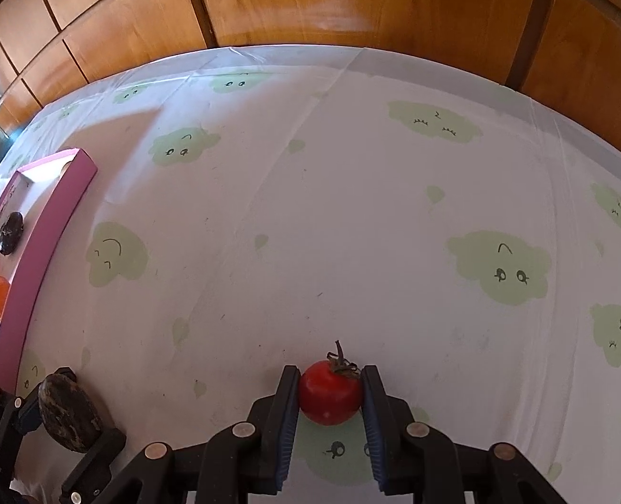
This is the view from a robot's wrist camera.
Depth to the surface at 487,370, please. No need to be exact.
0.11 m
Depth to the surface at 351,147, please. No need to be exact.
0.18 m
Depth to the surface at 496,391, please. No need to be exact.
0.10 m
Depth to the surface at 296,45, please. No need to be exact.
0.27 m
Depth to the surface at 332,482, please. No need to be exact.
0.09 m
